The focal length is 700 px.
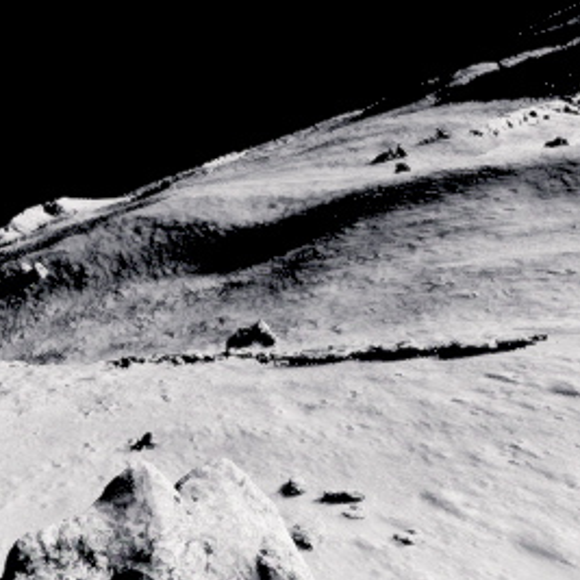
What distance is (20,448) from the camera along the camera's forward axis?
1783 centimetres

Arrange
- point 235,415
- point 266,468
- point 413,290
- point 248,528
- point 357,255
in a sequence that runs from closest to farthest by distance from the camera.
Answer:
point 248,528
point 266,468
point 235,415
point 413,290
point 357,255

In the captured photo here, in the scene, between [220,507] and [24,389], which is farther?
[24,389]

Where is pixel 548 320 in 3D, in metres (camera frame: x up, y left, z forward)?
(-1.14, -12.09, 36.00)

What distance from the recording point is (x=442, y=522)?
12975 millimetres

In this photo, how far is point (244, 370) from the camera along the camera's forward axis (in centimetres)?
2636

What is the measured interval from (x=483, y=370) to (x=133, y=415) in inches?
405

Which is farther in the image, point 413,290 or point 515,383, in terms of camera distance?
point 413,290

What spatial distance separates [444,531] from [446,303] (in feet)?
110

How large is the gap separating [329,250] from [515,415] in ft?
205

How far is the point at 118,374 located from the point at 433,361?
1238 cm

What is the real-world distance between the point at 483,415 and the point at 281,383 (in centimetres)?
697

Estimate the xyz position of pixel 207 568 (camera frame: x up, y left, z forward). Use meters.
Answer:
(-2.53, 0.82, 6.89)

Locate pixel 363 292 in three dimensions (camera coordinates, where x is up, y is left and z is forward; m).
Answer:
(0.16, -5.28, 54.92)

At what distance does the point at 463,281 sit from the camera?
4927cm

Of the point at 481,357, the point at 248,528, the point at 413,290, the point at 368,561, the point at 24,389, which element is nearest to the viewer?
the point at 248,528

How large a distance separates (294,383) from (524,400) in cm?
694

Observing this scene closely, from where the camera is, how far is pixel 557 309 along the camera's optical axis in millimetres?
38103

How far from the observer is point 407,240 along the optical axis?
71332 millimetres

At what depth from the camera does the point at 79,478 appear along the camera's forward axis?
1535cm

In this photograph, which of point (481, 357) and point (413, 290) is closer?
point (481, 357)

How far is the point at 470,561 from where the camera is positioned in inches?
455

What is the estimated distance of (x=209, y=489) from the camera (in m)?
7.82
